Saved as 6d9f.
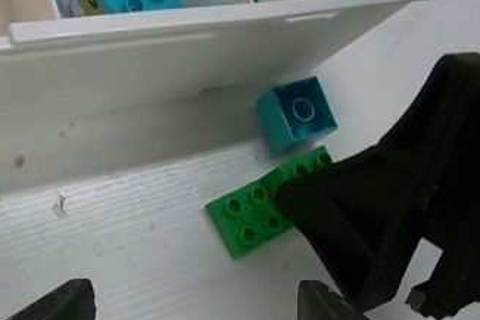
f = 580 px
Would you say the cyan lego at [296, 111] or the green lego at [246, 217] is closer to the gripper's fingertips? the green lego
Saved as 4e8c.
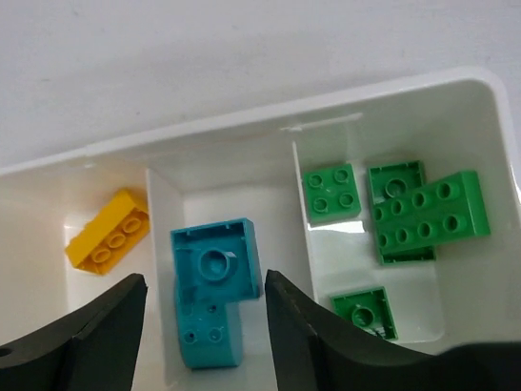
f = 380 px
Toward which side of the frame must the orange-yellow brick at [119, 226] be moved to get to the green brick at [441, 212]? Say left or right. right
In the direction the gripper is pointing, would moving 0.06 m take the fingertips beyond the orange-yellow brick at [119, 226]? no
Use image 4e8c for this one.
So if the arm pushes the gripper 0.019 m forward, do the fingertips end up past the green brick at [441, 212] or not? no
